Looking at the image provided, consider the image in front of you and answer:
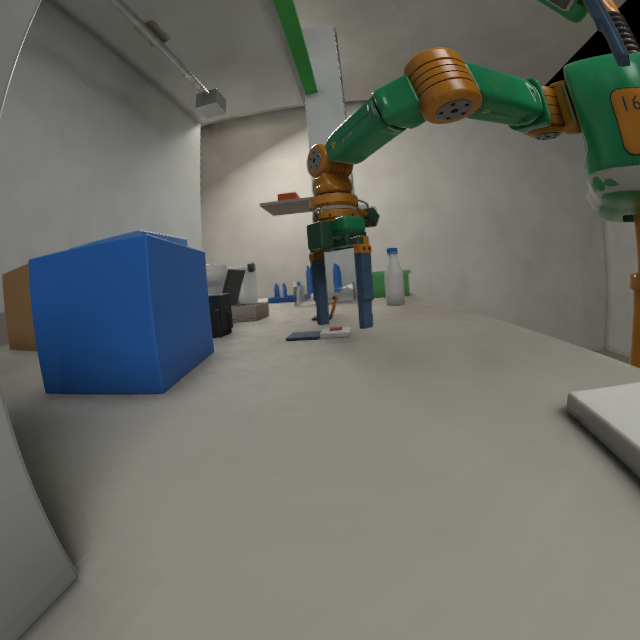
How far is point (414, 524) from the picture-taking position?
9.2cm

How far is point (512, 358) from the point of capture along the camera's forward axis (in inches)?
10.69

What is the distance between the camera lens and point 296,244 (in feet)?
9.570

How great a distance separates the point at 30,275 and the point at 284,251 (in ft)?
9.090

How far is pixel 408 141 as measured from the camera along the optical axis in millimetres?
2676

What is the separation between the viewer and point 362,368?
294mm

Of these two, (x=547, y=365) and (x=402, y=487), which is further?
(x=547, y=365)

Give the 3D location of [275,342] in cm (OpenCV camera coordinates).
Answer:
(-6.2, 3.1, 46.0)

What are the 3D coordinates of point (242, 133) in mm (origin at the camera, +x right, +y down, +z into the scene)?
(-755, -1817, 2841)

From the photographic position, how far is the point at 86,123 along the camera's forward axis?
831mm

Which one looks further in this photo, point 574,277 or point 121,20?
point 574,277

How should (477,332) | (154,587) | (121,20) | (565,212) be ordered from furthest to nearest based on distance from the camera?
(565,212) > (121,20) > (477,332) > (154,587)

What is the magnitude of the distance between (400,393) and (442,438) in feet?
0.235

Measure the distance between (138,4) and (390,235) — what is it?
98.95 inches

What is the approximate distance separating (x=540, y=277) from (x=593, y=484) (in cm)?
329.9

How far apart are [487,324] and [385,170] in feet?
8.722

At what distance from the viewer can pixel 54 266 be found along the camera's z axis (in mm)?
228

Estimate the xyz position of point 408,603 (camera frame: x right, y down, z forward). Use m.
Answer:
(0.022, 0.071, 0.060)

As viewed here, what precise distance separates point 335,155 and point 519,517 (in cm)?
42.5

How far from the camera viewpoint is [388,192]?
2.763m

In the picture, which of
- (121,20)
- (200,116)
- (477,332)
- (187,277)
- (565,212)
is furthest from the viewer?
(565,212)

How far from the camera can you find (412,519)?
0.095m

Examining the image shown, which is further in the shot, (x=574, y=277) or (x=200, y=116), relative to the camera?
(x=574, y=277)
